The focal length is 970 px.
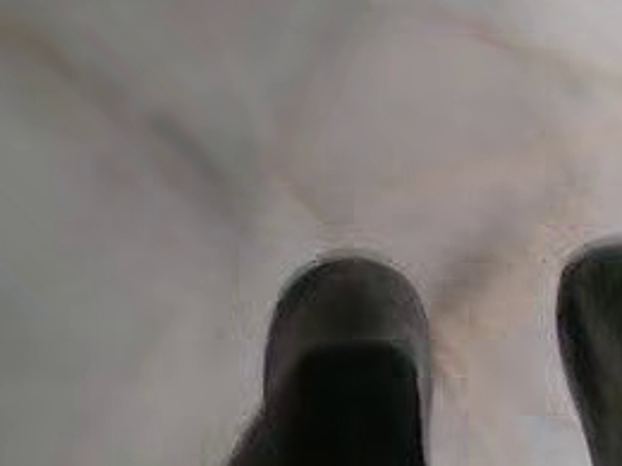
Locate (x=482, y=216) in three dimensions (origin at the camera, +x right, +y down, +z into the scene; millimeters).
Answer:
(119, -11, 659)

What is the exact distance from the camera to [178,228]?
0.66 m

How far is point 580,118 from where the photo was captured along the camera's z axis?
0.67 metres

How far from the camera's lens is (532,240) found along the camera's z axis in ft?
2.15

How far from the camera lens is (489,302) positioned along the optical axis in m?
0.65

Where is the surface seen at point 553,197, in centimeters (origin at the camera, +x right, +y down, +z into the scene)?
(17.1, -2.5, 66.1)

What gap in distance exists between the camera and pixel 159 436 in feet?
2.08

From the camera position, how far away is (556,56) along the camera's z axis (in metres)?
0.68

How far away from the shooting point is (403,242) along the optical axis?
0.66 meters

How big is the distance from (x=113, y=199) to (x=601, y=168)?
341 mm

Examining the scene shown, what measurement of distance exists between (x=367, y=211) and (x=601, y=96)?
0.19 metres

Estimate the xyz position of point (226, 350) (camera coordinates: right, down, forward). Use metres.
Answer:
(-0.056, 0.080, 0.646)

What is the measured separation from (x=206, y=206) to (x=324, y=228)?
0.268 ft

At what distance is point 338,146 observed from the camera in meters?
0.67

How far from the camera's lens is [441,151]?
0.67m
